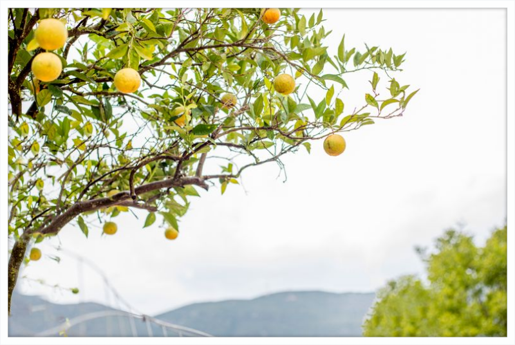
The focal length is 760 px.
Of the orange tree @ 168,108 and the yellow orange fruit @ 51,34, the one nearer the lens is the yellow orange fruit.
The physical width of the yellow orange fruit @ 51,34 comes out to 7 cm.
